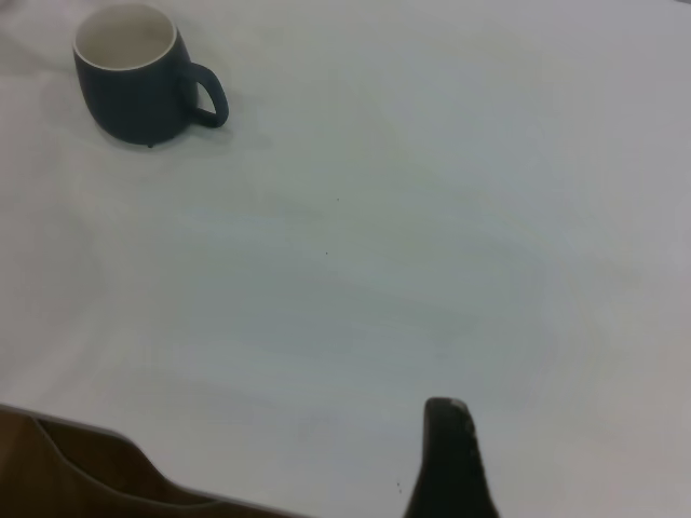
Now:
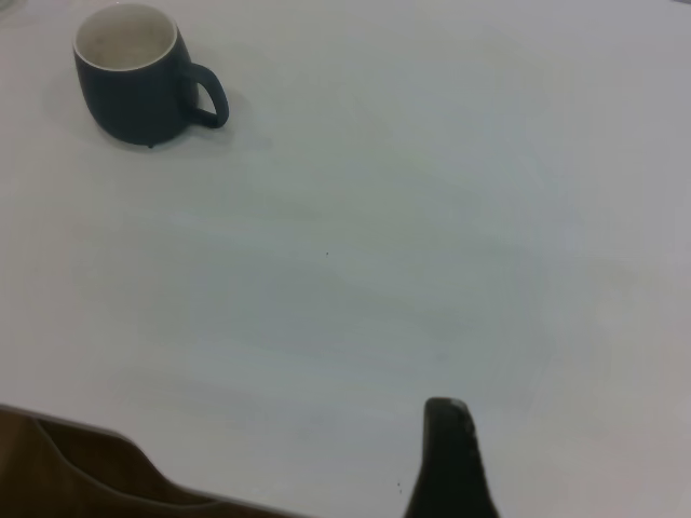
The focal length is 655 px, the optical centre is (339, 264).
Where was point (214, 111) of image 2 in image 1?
[213, 111]
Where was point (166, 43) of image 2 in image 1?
[166, 43]
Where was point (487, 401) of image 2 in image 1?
[487, 401]
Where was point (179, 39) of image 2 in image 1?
[179, 39]
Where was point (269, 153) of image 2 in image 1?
[269, 153]
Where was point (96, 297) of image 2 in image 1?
[96, 297]
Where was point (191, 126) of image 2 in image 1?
[191, 126]
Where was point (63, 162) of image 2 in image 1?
[62, 162]
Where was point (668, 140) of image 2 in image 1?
[669, 139]
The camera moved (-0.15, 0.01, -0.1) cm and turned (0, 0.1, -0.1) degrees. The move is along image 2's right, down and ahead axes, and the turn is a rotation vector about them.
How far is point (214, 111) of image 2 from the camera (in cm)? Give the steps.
Same point in image 1: (213, 111)
Lens distortion: small
With the camera's turn undone = (213, 111) rotated by (0, -0.1, 0.1) degrees = (212, 111)
Disparity in x = 212 - 214 = -2 px, too small to triangulate
Depth by eye: about 58.8 cm
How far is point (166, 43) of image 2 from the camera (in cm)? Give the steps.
Same point in image 1: (166, 43)
Lens distortion: small
With the camera's turn undone = (166, 43) rotated by (0, -0.1, 0.1) degrees = (165, 43)
Disparity in x = 165 - 166 = -1 px, too small to triangulate
Depth by eye: about 52.0 cm
